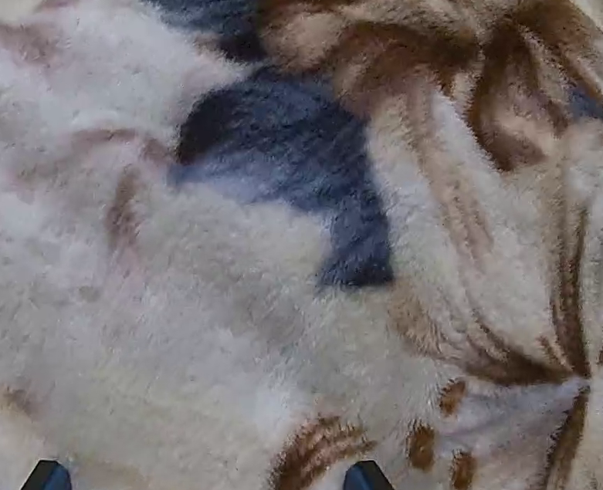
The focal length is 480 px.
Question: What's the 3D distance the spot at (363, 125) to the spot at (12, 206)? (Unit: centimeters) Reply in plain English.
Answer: Straight-line distance, the spot at (363, 125) to the spot at (12, 206): 10.0 cm.

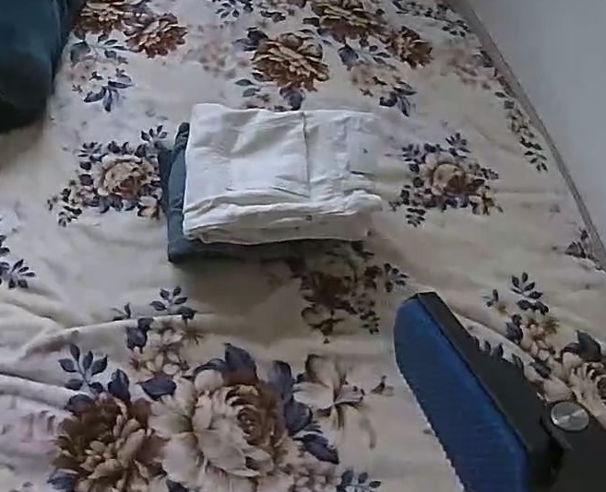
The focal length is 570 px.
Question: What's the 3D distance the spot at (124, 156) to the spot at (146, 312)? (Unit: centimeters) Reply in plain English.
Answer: Straight-line distance, the spot at (124, 156) to the spot at (146, 312): 28.8 cm.

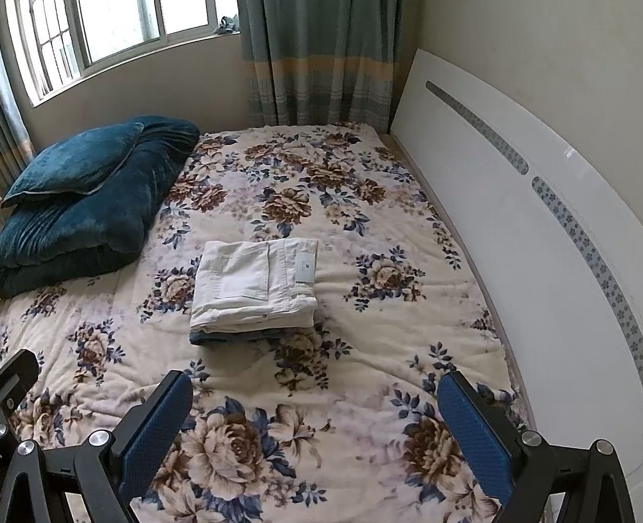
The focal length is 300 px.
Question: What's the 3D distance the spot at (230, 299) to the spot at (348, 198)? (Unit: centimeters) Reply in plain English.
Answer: Straight-line distance, the spot at (230, 299) to the spot at (348, 198): 54.8 cm.

